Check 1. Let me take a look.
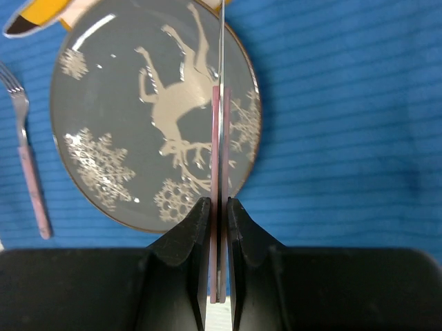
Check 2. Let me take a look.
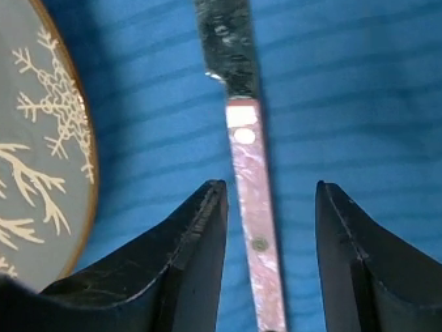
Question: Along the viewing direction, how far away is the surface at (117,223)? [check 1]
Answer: about 29.0 centimetres

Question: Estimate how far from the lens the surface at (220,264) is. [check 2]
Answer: about 14.8 centimetres

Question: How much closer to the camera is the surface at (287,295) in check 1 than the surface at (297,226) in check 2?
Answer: 16.3 centimetres

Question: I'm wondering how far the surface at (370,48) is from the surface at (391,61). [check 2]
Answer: about 0.8 centimetres

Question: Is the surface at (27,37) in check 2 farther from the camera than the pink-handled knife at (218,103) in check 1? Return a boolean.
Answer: true

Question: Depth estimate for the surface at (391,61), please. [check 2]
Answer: about 15.3 centimetres

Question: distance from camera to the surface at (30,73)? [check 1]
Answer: about 29.6 centimetres

